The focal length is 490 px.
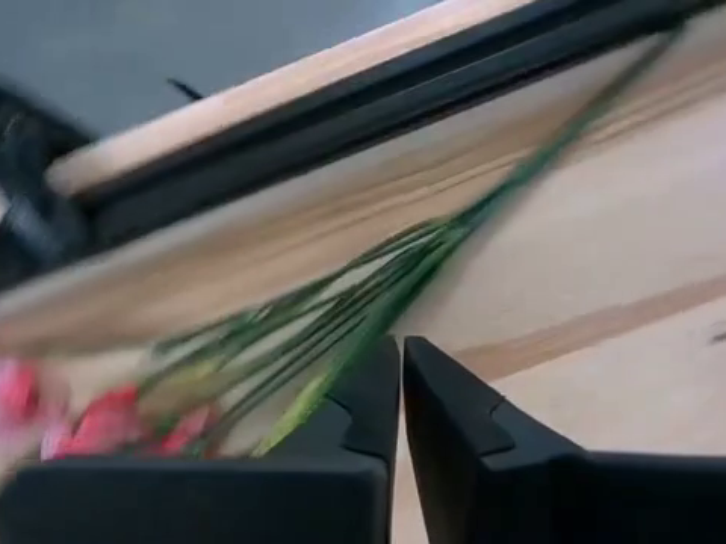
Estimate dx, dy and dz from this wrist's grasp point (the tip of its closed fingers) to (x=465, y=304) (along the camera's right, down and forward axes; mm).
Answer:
(27, -8, 66)

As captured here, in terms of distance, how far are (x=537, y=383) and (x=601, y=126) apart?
9.6 centimetres

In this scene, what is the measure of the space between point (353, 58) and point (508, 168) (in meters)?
0.07

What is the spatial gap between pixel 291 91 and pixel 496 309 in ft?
0.36

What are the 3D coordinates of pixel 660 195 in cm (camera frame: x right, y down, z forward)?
(10.5, -2.7, 17.3)

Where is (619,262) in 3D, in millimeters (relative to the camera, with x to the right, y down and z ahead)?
(90, -3, 171)

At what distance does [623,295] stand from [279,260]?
0.12 m

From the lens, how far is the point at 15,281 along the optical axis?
0.601 feet

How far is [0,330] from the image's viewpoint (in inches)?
7.35

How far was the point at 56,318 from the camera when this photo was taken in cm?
18.6

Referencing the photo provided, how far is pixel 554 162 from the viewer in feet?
0.58

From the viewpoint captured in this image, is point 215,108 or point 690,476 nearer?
point 690,476

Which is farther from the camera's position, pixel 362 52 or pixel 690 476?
pixel 362 52

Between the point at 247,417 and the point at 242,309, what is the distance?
3.9 cm

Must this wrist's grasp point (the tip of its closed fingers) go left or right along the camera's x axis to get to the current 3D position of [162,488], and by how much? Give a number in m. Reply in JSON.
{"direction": "left", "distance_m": 0.023}

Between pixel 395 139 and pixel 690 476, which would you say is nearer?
pixel 690 476

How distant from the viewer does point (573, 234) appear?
6.87 inches

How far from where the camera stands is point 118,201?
0.599 ft

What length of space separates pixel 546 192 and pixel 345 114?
78 mm

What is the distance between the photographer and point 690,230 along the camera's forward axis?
17.0cm

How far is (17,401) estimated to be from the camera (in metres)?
0.17

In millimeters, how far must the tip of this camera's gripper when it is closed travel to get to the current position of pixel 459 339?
70

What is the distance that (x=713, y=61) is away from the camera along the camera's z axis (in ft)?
0.58

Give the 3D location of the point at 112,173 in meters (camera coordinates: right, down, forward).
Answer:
(-0.095, -0.038, 0.185)

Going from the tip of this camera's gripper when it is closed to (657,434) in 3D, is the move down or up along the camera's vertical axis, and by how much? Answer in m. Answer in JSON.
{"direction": "down", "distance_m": 0.034}
